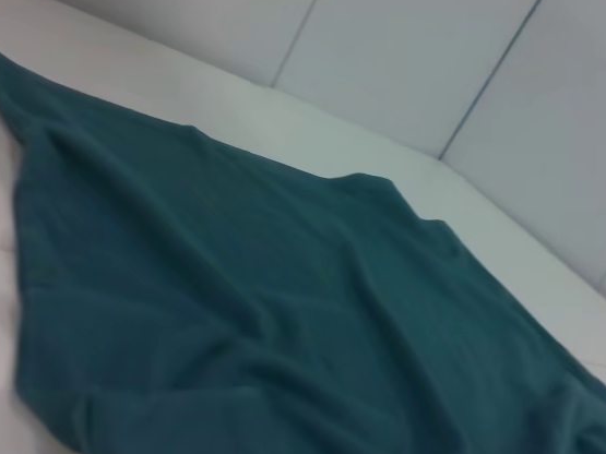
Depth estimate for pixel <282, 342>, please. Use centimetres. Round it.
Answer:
Its depth is about 37 centimetres.
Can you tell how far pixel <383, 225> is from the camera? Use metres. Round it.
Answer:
Approximately 0.63 metres.
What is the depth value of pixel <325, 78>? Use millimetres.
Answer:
Approximately 1021 millimetres.
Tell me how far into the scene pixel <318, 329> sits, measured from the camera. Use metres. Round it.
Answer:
Approximately 0.41 metres.
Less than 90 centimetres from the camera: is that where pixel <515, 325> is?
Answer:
Yes
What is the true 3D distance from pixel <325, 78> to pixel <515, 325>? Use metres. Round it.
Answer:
Straight line: 0.55 metres.
